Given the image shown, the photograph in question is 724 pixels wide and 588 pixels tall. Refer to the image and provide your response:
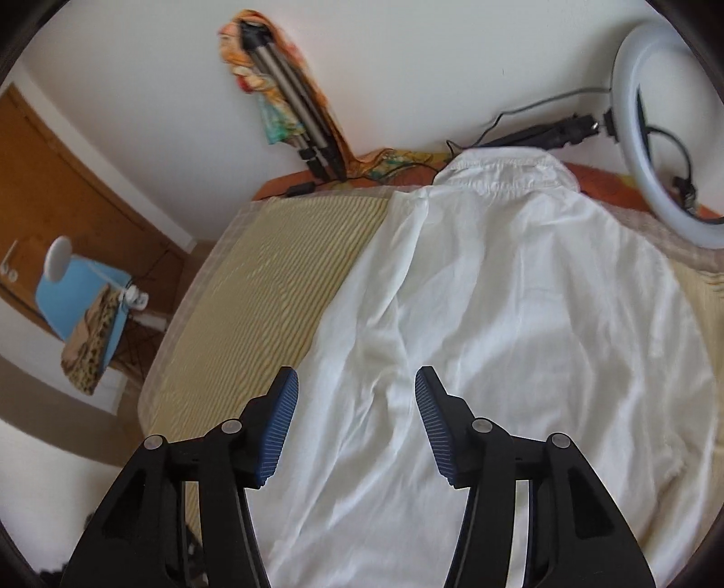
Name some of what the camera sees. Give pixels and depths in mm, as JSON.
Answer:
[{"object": "white shirt", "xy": [498, 317], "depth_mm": 199}, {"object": "striped bed", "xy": [272, 281], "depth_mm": 374}]

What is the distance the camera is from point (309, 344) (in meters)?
0.290

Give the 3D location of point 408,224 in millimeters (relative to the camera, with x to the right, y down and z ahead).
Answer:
(54, -81, 288)

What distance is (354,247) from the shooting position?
1.085 feet

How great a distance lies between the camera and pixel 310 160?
1.398ft

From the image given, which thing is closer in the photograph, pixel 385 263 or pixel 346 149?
pixel 385 263

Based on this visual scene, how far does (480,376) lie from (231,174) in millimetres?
750

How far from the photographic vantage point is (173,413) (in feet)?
1.146

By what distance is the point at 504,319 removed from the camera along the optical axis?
19.7cm

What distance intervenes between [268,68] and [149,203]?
1.395 meters

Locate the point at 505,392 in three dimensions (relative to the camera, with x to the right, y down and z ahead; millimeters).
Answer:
(108, 68, 175)

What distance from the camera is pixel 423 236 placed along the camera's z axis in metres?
0.272

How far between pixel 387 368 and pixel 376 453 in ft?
0.234

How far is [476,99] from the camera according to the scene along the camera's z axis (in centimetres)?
24.9

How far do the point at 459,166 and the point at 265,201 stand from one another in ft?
1.325

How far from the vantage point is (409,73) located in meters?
0.256

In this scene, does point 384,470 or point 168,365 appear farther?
point 168,365

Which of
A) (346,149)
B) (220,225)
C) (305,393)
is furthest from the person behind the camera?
(220,225)
